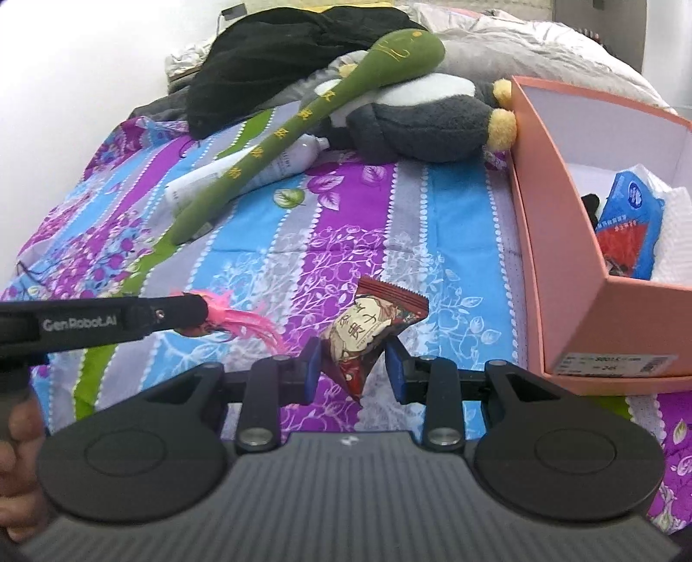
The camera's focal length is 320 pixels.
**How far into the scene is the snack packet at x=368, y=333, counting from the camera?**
The estimated depth of the snack packet at x=368, y=333 from the camera is 14 cm.

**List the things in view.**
In view are a black gripper, small packets, a pink box, a long green club-shaped object, a white bottle, a grey and white plush toy, a pink stringy object, dark fabric and a striped floral sheet.

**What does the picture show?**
A black gripper holds a small packet over a bed with a striped floral sheet, with a pink box, a long green club-shaped object and a plush toy nearby.

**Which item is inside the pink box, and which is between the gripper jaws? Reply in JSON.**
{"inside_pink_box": "blue and red packet", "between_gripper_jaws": "brown and cream packet"}

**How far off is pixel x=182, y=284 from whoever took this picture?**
In camera coordinates, pixel x=182, y=284 has a depth of 31 cm.

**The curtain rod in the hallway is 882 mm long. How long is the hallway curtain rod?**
The hallway curtain rod is 882 mm long.

